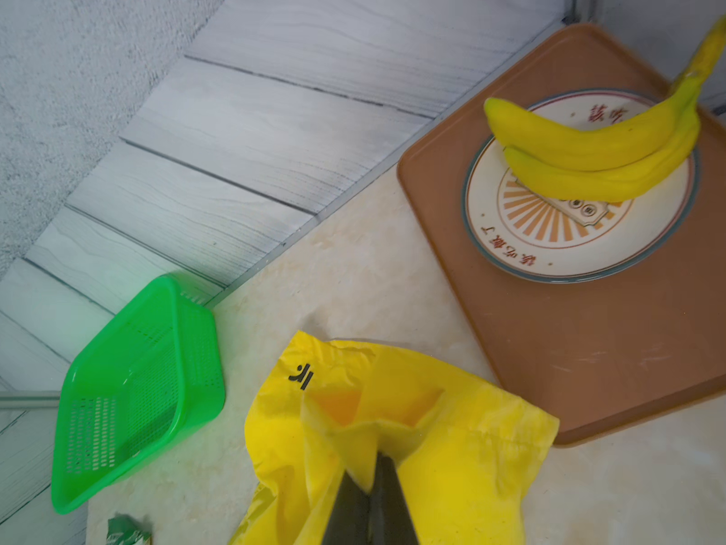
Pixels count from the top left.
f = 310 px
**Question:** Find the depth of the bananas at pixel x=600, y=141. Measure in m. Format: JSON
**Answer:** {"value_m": 0.255}

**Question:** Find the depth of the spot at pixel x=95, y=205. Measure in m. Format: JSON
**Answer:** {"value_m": 0.437}

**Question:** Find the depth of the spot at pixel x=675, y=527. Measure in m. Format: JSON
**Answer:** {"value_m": 0.219}

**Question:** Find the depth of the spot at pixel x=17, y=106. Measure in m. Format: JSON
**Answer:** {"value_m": 0.336}

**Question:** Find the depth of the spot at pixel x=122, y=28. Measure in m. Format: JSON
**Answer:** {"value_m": 0.313}

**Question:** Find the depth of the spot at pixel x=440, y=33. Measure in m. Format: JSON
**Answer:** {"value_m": 0.371}

